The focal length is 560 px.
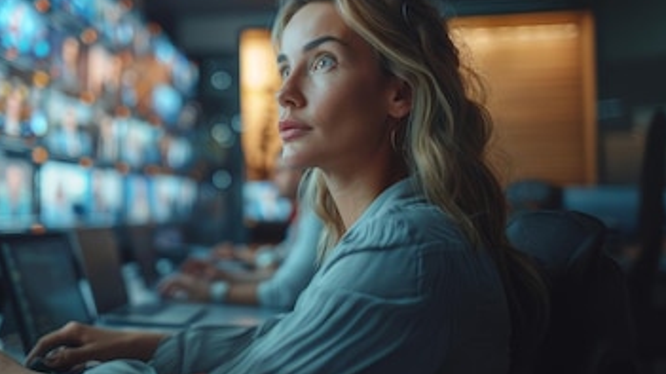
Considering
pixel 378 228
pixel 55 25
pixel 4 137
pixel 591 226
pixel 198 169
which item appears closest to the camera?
pixel 378 228

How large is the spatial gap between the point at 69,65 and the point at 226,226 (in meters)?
2.18

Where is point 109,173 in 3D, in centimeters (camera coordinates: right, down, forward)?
(-115, -7, 282)

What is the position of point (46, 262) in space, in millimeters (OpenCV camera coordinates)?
(-714, 189, 1348)

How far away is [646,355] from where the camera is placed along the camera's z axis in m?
2.29

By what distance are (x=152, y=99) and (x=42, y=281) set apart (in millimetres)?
2394

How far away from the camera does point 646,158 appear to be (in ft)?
7.06

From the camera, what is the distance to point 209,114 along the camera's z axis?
176 inches

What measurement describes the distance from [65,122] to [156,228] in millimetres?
1181

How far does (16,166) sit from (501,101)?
3.15m

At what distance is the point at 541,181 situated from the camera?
3.65 m

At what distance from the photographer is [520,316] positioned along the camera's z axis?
0.80m

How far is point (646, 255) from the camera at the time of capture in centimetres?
219

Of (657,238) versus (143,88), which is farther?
(143,88)

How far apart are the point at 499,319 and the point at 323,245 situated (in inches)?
24.6

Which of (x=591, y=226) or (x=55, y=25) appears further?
(x=55, y=25)

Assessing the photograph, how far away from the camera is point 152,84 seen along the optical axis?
3.54 m

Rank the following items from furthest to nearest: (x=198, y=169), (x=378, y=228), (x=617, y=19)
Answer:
(x=198, y=169)
(x=617, y=19)
(x=378, y=228)

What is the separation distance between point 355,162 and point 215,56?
379 cm

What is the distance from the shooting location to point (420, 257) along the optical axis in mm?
681

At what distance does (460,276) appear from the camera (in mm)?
690

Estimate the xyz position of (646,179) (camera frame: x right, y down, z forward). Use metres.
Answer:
(1.15, -0.02, 2.17)

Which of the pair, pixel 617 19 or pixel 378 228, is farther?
pixel 617 19
